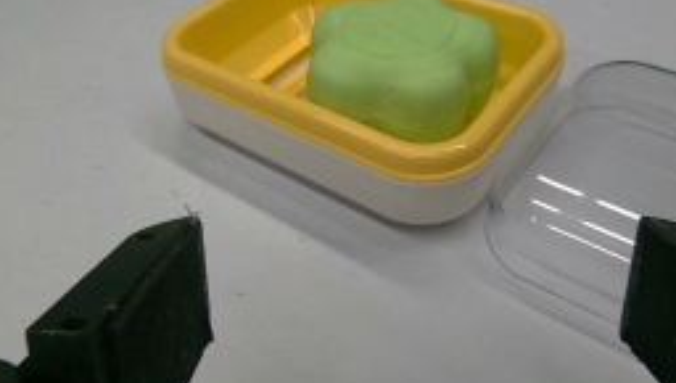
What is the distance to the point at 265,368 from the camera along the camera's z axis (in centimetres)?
15.9

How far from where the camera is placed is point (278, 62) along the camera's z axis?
247 millimetres

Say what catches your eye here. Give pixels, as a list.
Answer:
- dish [244, 72]

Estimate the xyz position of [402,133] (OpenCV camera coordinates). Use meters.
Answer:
(0.020, -0.018, 0.179)

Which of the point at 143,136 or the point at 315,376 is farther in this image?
the point at 143,136

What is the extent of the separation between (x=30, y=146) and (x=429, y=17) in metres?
0.166

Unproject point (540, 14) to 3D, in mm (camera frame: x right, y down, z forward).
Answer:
(72, -63, 206)

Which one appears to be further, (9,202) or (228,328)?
(9,202)

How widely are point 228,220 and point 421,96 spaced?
7.8cm

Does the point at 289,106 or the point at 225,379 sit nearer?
the point at 225,379

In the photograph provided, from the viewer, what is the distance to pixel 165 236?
9.0 cm

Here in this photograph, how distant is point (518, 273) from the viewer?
172mm

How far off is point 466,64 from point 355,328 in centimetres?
8.8

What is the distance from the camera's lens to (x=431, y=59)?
0.577ft

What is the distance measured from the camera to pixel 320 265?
0.598 ft

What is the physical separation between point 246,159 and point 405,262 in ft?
0.252

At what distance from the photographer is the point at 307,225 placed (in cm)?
19.4

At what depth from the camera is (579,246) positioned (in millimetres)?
176
